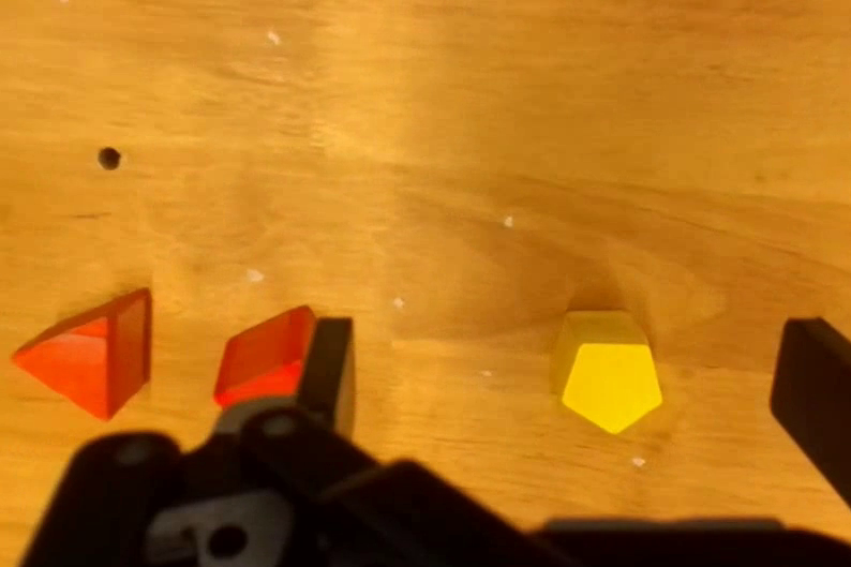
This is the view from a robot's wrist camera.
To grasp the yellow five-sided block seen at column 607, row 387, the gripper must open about 4.1 centimeters.
